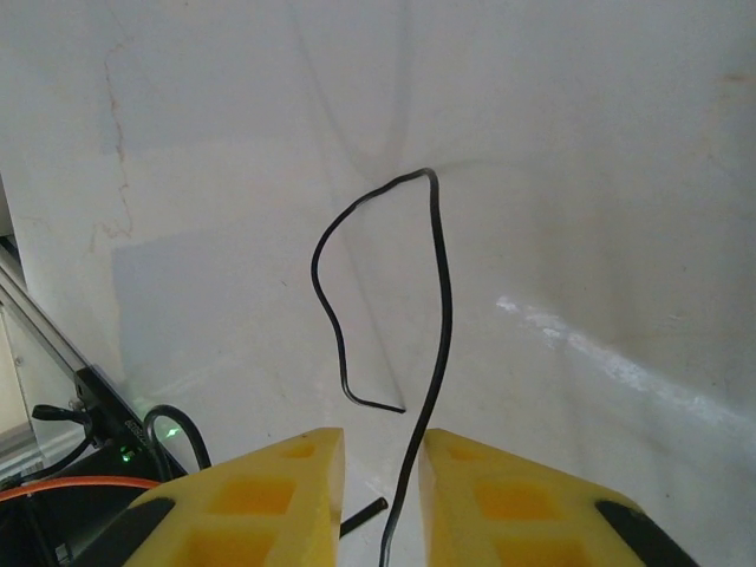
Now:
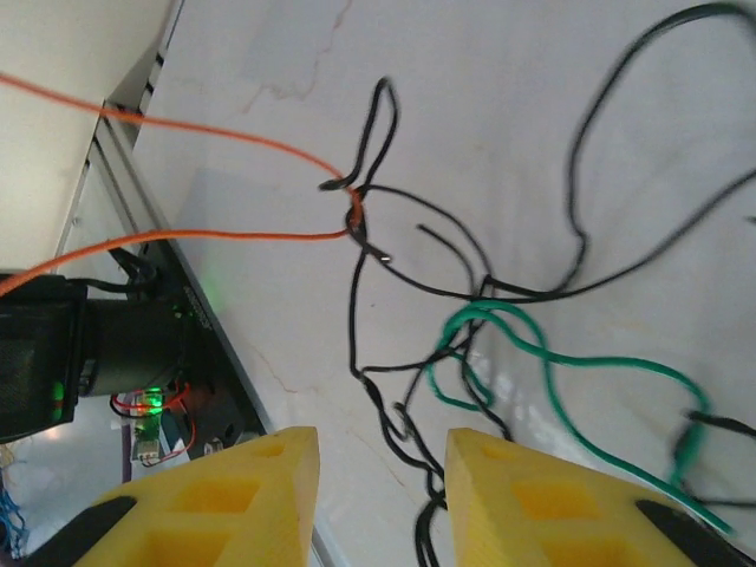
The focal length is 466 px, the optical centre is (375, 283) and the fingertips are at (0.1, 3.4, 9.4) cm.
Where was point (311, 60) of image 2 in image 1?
[119, 196]
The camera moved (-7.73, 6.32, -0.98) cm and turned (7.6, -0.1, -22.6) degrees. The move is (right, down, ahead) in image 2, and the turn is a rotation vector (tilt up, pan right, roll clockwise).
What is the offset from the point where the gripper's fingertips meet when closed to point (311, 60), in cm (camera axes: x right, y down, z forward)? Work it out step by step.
Match in image 1: (119, 196)
Lens distortion: small
With the camera's turn undone = (119, 196) rotated by (-7.6, 0.1, 22.6) degrees = (167, 169)
Disparity in x = 167 - 311 = -144 px
Pixels from centre = 167 - 375 = -208 px
Depth = (focal length × move right - pixels from centre × move ahead) / disparity = (466 × (-7.73) - (-208) × (-0.98)) / (-144) = (-3602.18 - 203.84) / (-144) = -3806.02 / (-144) = 26.4 cm
Right of the camera = (x - centre x) × depth / focal length = (311 - 375) × 26.4 / 466 = -3.6 cm
Down from the camera = (y - centre y) × depth / focal length = (60 - 283) × 26.4 / 466 = -12.6 cm
From the fingertips = (right, down, depth) - fingertips = (-3.6, -12.6, 26.4) - (0.1, 3.4, 9.4) = (-3.7, -16.0, 17.0) cm
If I closed now, would that point be between the fingertips? no
